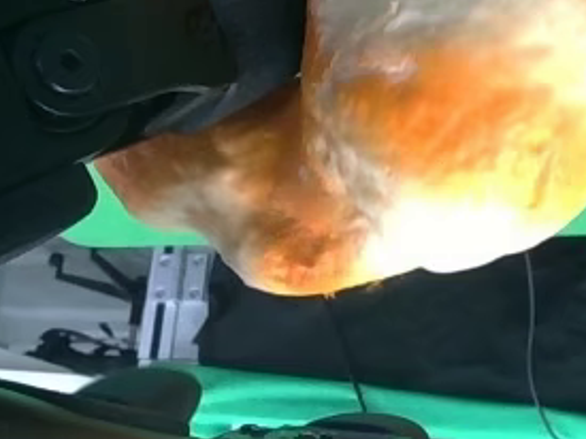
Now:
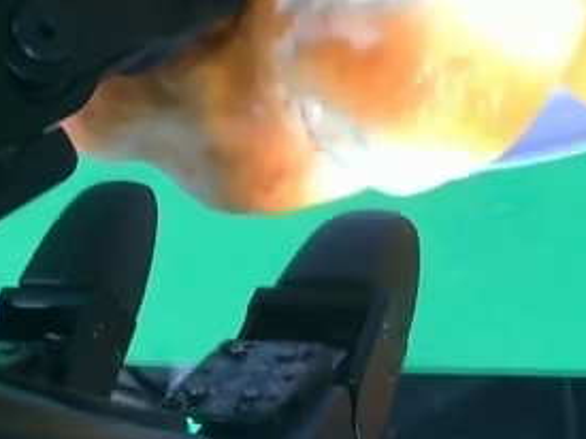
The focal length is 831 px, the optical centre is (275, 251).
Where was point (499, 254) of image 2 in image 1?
hidden
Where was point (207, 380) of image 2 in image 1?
on the gripper
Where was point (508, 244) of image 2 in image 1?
hidden
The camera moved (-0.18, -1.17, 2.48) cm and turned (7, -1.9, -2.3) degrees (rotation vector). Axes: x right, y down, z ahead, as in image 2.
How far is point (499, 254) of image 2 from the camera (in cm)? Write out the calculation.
Match in image 1: hidden, so can't triangulate
Estimated depth: about 36.2 cm
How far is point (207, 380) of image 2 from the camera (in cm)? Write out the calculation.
Match in image 1: it moves with the camera, so can't triangulate
Estimated depth: about 11.1 cm
